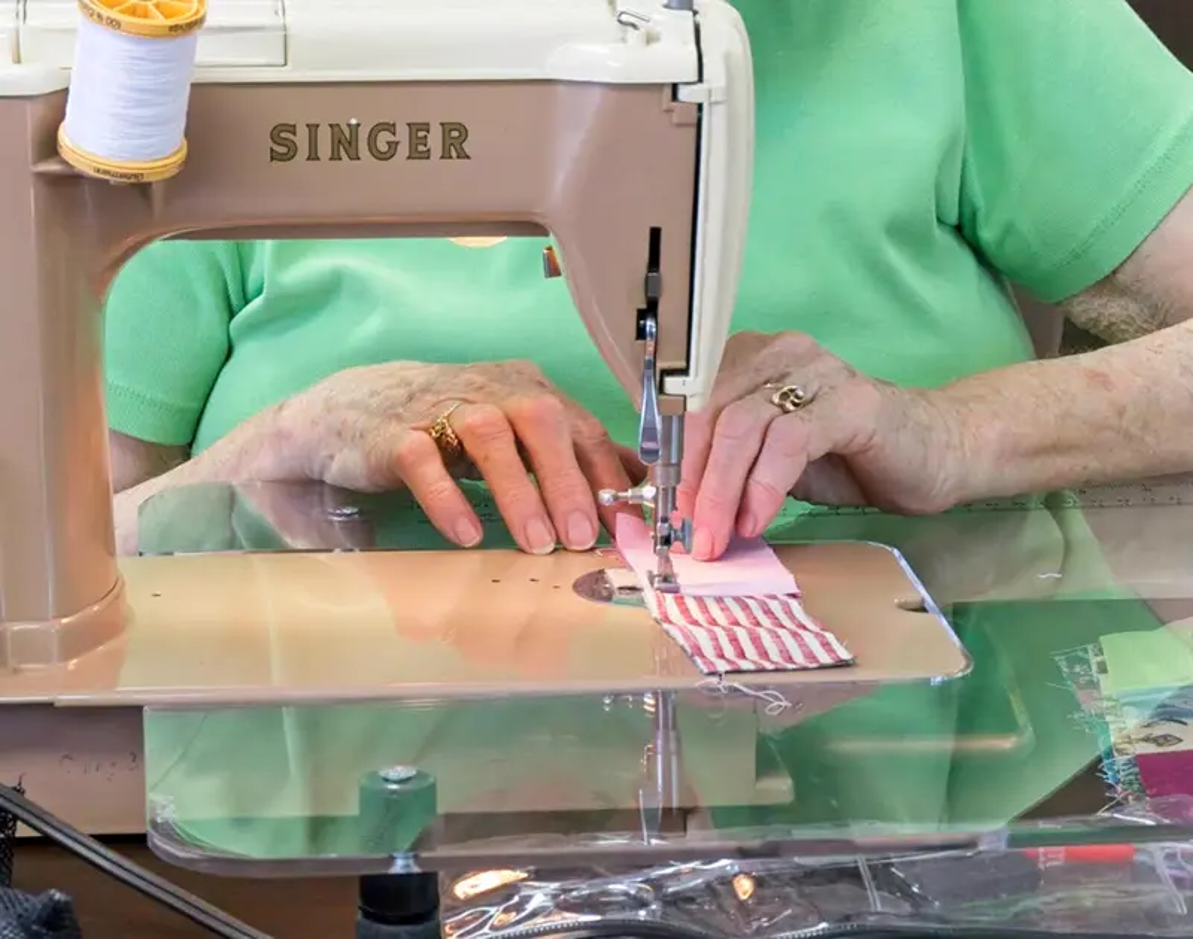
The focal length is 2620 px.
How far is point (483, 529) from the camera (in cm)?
101.6
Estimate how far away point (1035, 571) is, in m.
1.00
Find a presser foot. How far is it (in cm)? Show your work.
Location: (661, 529)
Endpoints: (637, 486), (679, 590)
Size in pixels = sqrt((679 - 637)**2 + (590 - 486)**2) = 112 px
Physical size ~ 4.0 cm
Depth = focal length * physical size / size in pixels = 2620 * 4.0 / 112 = 93.6 cm
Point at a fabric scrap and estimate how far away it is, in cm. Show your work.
Location: (731, 608)
Endpoints: (618, 546), (850, 662)
Size in pixels = sqrt((850 - 618)**2 + (662 - 546)**2) = 259 px
Physical size ~ 9.1 cm
Depth = focal length * physical size / size in pixels = 2620 * 9.1 / 259 = 92.1 cm
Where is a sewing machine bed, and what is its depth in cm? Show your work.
Location: (455, 632)
Endpoints: (0, 684), (947, 625)
Size in pixels = sqrt((947 - 0)**2 + (684 - 625)**2) = 949 px
Physical size ~ 32.9 cm
Depth = focal length * physical size / size in pixels = 2620 * 32.9 / 949 = 90.8 cm
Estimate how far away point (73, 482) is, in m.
0.89
